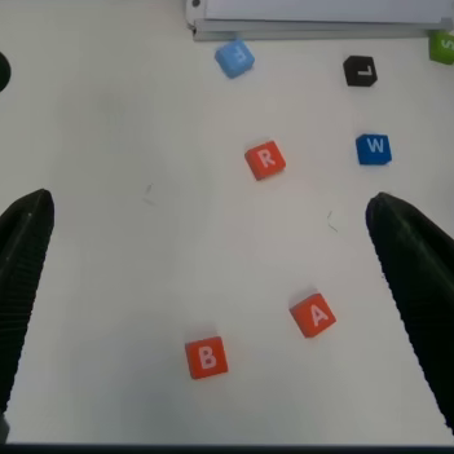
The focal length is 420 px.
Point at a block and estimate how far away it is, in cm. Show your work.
Location: (203, 351)
Edge pixels: (187, 362), (224, 353)
Span in pixels = √((224 - 187)² + (362 - 353)²) = 38 px
Actual span ≈ 3.1 cm
Depth = focal length · actual span / span in pixels = 420 · 3.1 / 38 = 34.3 cm
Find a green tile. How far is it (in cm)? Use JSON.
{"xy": [445, 48], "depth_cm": 49.3}
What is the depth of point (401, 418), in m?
0.38
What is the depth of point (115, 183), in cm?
38.7
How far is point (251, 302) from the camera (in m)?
0.38
